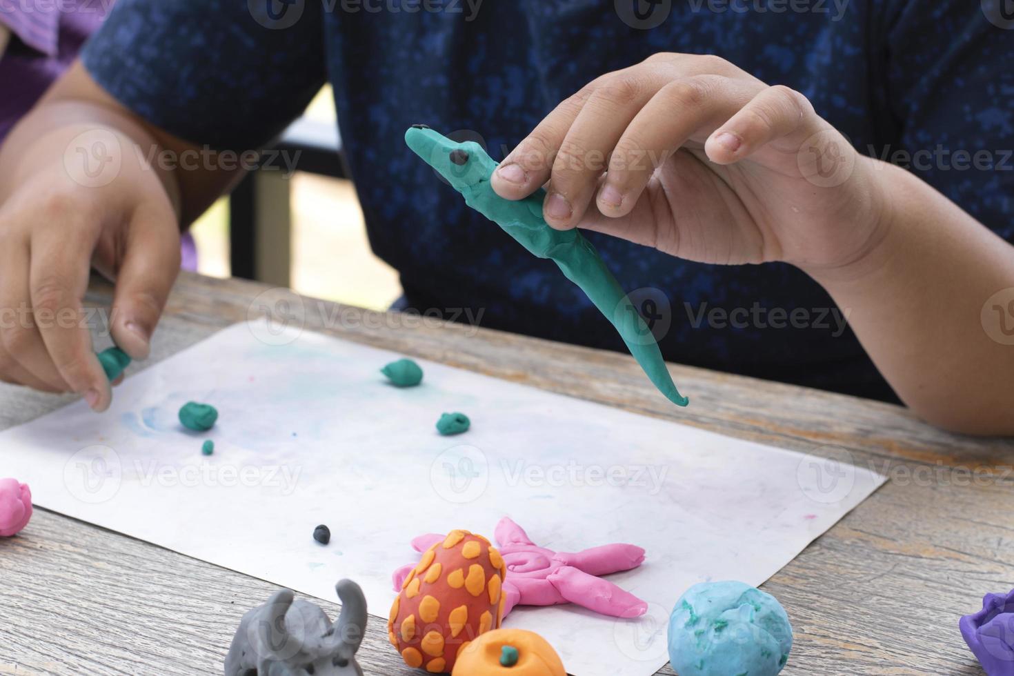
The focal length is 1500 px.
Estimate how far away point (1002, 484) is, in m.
0.584
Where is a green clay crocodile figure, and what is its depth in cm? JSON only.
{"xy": [545, 244], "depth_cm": 54.6}
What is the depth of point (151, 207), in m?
0.702
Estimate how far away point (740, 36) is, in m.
0.729
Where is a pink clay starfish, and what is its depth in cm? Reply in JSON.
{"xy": [556, 574], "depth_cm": 50.5}
